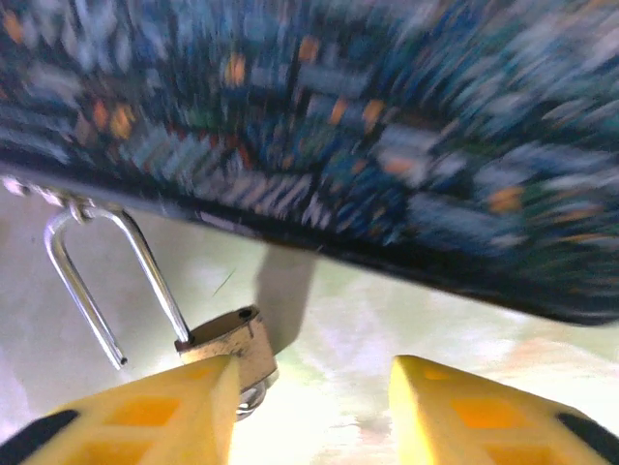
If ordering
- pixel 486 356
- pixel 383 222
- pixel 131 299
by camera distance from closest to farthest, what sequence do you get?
pixel 383 222
pixel 486 356
pixel 131 299

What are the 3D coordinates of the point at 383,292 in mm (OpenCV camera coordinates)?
(28, 23, 144)

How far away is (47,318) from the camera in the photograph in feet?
0.532

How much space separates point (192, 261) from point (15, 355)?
0.090 m

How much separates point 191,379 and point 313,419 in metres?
0.084

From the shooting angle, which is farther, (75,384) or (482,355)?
(75,384)

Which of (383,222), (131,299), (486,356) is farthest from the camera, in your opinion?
(131,299)

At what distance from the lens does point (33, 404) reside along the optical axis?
0.524 feet

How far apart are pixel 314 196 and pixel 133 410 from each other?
0.049 meters

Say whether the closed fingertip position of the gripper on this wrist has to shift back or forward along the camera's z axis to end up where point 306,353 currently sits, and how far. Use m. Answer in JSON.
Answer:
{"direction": "forward", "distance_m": 0.051}

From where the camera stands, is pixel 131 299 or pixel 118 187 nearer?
pixel 118 187

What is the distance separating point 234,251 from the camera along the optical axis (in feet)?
0.503

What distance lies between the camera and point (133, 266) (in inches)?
6.24

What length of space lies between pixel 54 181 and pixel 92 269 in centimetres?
10.2

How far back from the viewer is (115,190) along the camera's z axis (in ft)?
0.230

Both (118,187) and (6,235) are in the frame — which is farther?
(6,235)

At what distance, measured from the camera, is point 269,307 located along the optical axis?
0.149m

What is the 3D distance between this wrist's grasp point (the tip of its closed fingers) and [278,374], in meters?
0.058

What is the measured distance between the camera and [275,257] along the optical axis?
0.494ft

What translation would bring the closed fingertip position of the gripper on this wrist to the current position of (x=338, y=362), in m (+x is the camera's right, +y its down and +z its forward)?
(0.010, 0.020, 0.049)

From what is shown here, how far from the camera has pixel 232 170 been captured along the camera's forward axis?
0.214 feet

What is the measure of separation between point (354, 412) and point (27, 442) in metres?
0.111

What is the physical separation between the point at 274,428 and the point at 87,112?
0.417ft

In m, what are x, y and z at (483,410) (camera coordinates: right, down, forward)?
(0.032, 0.033, 0.070)

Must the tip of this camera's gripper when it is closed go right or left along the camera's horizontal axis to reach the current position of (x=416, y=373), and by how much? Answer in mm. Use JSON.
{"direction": "right", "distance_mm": 21}

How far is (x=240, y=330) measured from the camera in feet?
0.417

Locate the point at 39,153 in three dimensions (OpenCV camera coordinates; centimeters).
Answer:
(-5.1, -1.5, 7.1)
